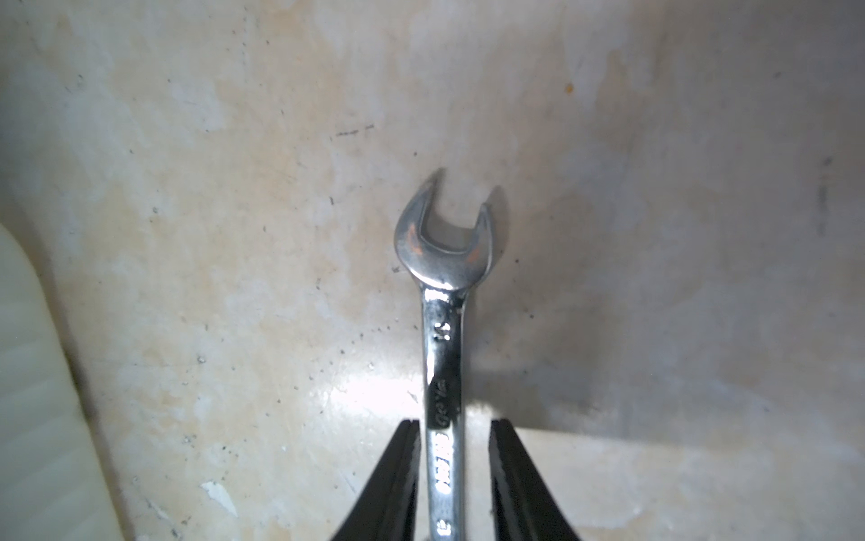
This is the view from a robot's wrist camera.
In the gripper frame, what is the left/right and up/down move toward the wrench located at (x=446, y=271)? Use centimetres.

Right by 0.2 cm; up by 4.7 cm

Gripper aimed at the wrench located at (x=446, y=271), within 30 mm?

Nope

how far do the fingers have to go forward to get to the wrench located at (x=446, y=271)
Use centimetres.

1.7 cm

